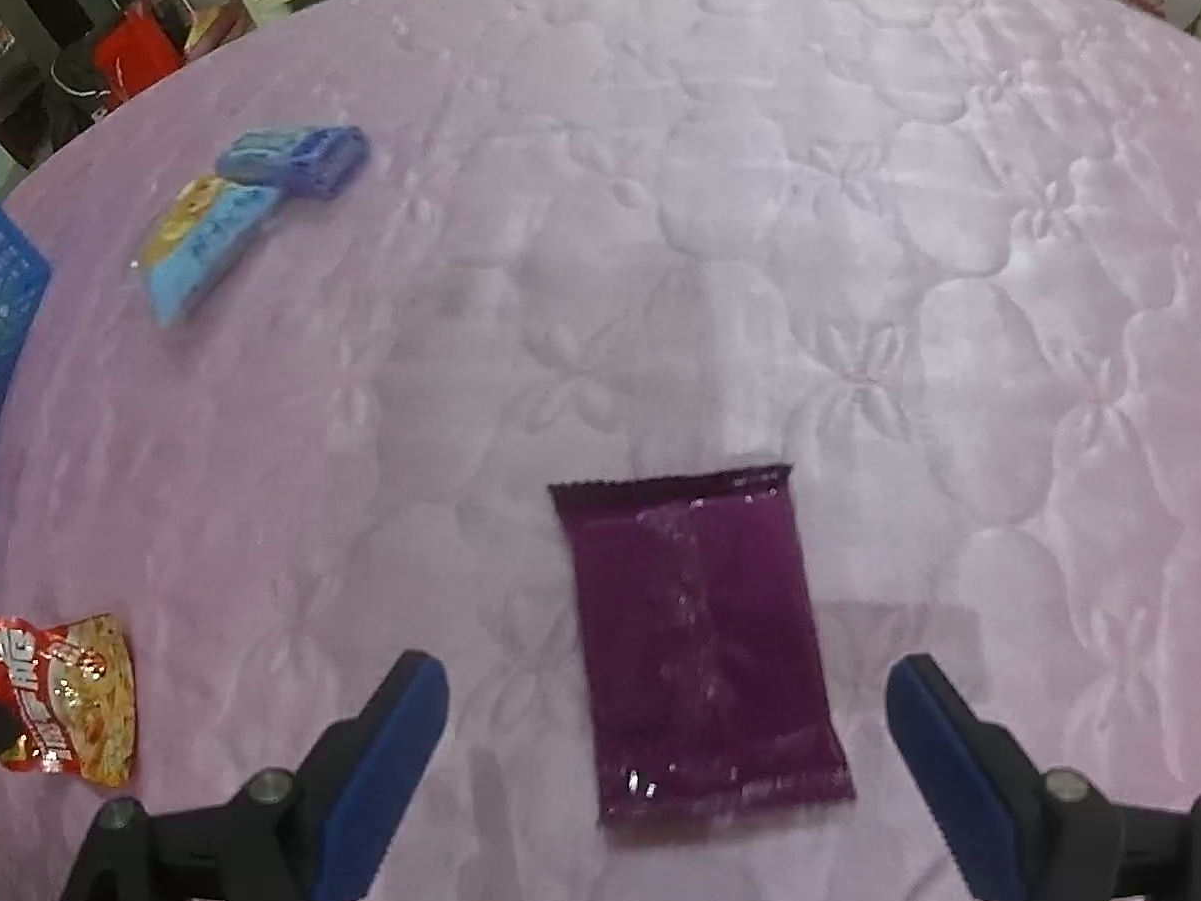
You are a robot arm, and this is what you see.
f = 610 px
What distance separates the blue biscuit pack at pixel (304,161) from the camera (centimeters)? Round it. Approx. 17 cm
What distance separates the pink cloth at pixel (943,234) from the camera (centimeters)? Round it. Approx. 16 cm
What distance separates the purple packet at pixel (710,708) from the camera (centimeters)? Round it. Approx. 12 cm
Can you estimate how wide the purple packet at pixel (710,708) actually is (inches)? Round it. Approx. 2 in
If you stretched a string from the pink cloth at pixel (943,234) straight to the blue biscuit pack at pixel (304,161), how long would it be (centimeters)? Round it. Approx. 23 cm
